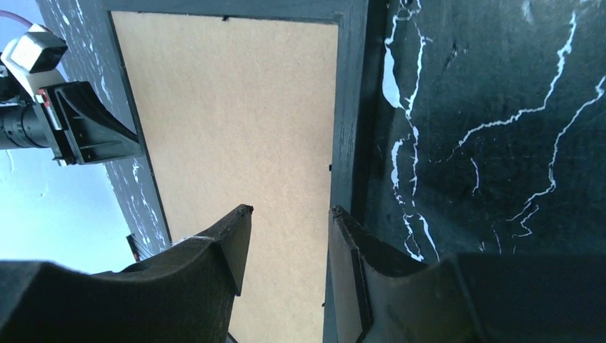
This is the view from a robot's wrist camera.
Locate any board and estimate the distance from the camera (centimeters).
=> (236,107), 23.0 centimetres
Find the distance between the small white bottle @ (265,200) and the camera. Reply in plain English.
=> I don't see any small white bottle in this image.
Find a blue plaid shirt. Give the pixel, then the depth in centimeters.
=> I can't see the blue plaid shirt here.
Give the depth of the surface at (299,58) relative to the camera. Reply in plain English.
=> The camera sees the surface at (299,58) at a depth of 17.1 centimetres.
